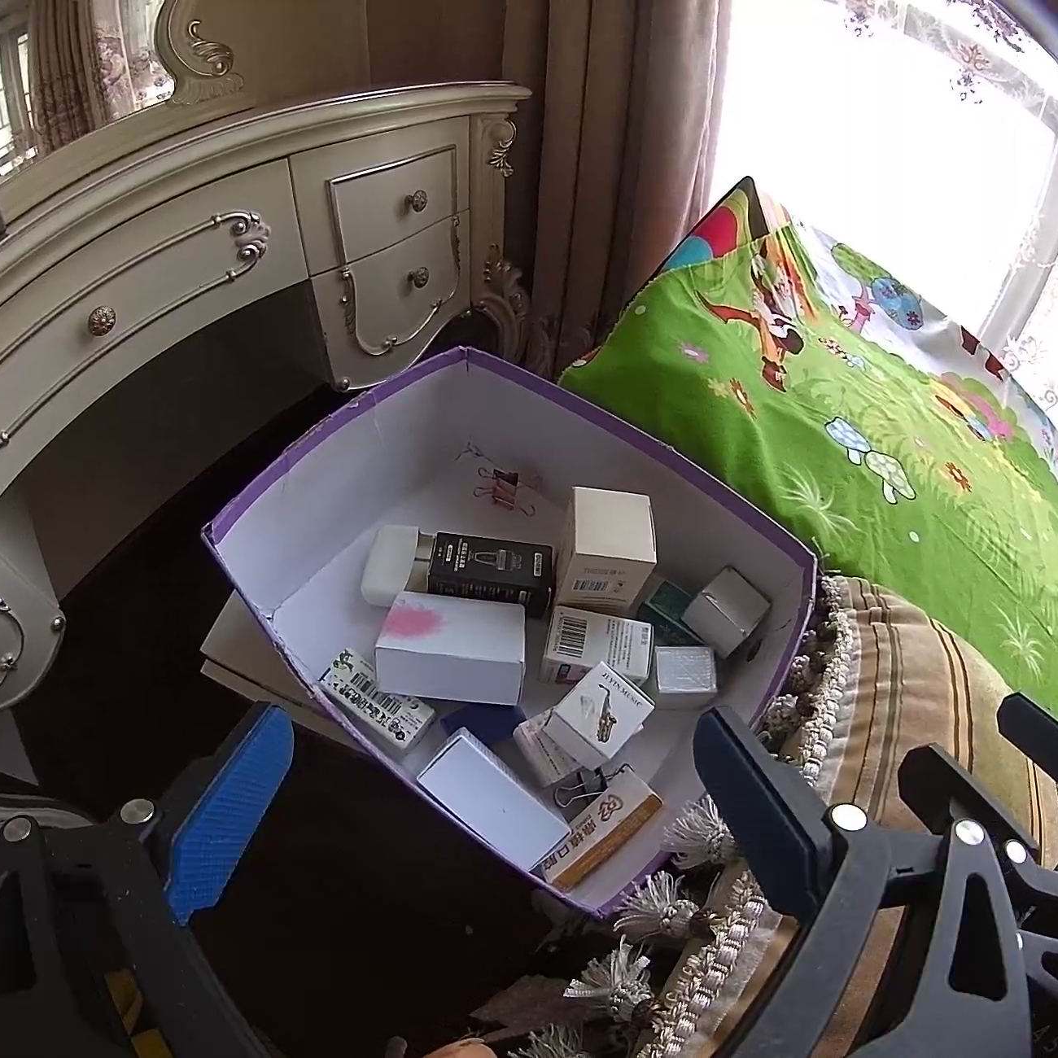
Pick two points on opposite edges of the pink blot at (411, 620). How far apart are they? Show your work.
Physical size ≈ 3.6 cm
Opposite edges: (386, 620), (443, 620)
Size in the image = 443 - 386 = 57 px
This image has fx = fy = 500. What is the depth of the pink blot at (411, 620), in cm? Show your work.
Distance from the camera = focal length · physical size / size in the image = 500 · 3.6 / 57 = 31.6 cm
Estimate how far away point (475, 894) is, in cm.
68.4
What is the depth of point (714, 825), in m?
0.16
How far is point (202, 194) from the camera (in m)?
0.30
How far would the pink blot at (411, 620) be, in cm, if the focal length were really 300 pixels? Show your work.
Distance from the camera = focal length · physical size / size in the image = 300 · 3.6 / 57 = 18.9 cm
